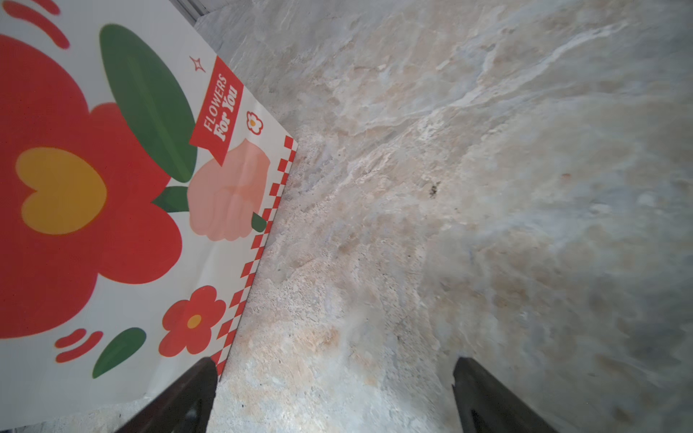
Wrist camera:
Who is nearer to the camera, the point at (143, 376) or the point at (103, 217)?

point at (103, 217)

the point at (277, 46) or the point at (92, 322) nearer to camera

point at (92, 322)

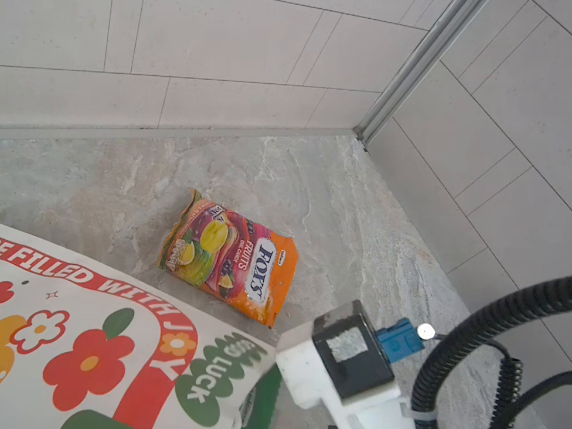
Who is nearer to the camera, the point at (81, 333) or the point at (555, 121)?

point at (81, 333)

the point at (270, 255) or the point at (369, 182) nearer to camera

point at (270, 255)

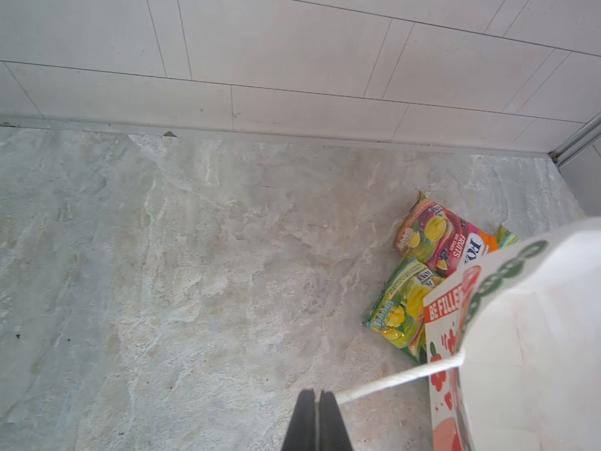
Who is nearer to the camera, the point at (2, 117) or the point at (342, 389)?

point at (342, 389)

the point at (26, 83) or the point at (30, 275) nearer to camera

point at (30, 275)

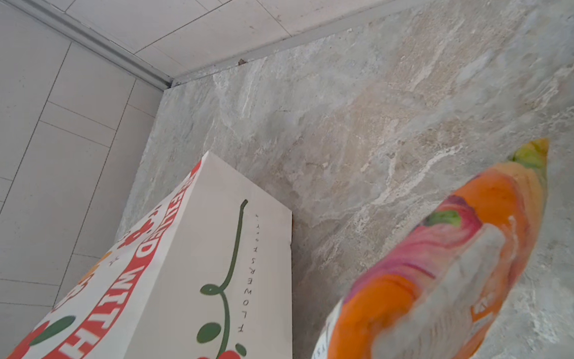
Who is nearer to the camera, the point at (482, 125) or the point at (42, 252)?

point at (482, 125)

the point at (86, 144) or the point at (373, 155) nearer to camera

point at (373, 155)

